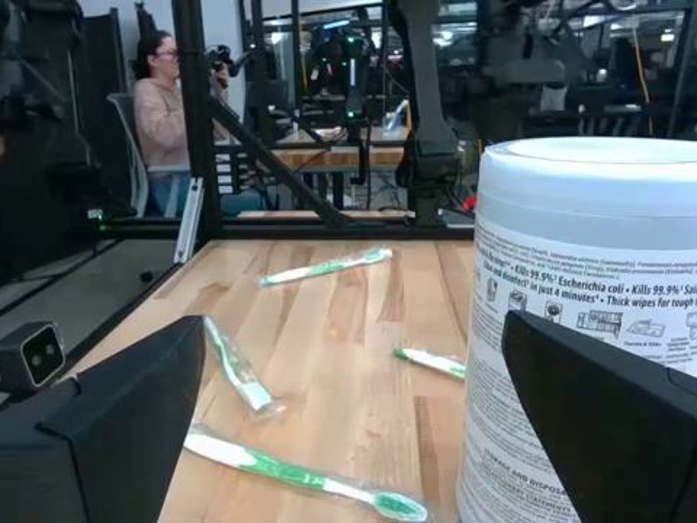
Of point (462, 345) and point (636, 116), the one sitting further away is point (636, 116).
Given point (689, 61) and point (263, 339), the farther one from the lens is point (689, 61).
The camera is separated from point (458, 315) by 53 cm.
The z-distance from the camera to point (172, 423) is 9 cm.
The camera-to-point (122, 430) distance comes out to 7 cm.
